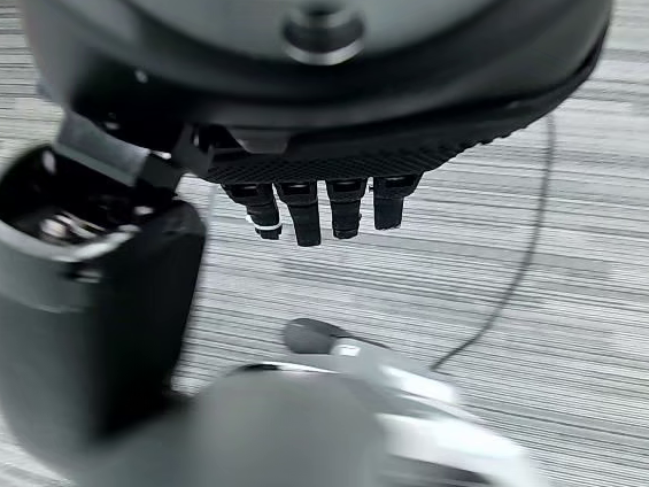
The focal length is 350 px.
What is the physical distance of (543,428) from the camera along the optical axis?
0.516 m

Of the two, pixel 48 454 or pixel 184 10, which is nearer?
pixel 184 10

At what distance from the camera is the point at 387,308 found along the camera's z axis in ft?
1.824

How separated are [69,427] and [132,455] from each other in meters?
0.027

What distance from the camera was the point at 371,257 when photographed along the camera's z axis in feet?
1.885

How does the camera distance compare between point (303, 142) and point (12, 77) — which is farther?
point (12, 77)

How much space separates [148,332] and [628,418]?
68.8cm

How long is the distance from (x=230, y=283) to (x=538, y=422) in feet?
1.716

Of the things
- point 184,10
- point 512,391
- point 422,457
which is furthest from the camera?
point 512,391

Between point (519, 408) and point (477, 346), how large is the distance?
10.6 centimetres

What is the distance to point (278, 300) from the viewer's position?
0.575 m

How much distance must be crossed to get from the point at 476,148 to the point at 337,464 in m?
0.610

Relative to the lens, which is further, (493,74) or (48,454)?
(48,454)

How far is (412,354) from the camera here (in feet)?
1.781

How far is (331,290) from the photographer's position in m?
0.570

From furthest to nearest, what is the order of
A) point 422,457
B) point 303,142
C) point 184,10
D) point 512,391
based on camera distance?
point 512,391
point 422,457
point 303,142
point 184,10

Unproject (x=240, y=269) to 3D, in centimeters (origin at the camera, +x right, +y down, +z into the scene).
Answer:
(-14.6, 4.5, 59.6)

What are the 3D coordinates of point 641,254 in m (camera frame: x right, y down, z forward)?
(0.469, 0.017, 0.537)

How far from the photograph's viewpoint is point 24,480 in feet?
1.815

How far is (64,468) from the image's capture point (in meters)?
0.080

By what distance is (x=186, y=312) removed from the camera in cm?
7.6

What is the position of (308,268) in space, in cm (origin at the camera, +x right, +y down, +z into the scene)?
(-2.8, 4.1, 58.3)

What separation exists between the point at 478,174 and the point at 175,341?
23.50 inches
